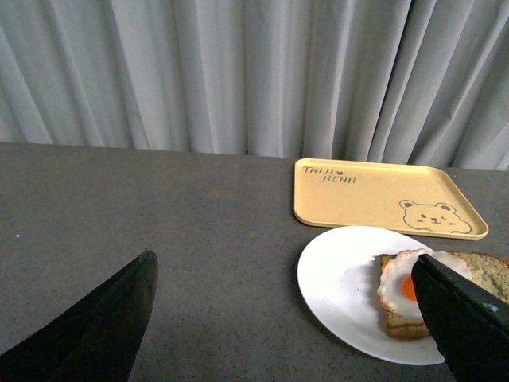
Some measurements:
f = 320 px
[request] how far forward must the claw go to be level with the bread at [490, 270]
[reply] About 18.8 cm.
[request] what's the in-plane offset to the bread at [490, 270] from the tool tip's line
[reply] Right 25.9 cm / down 18.2 cm.
